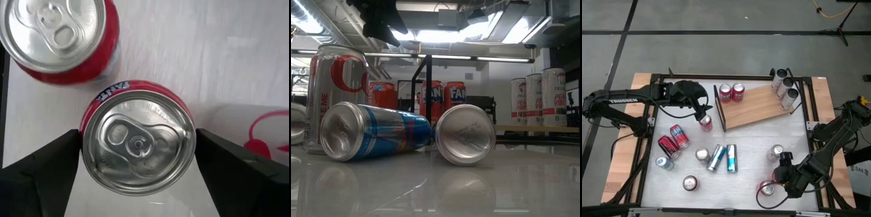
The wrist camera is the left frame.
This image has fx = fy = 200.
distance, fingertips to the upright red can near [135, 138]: 0.5 inches
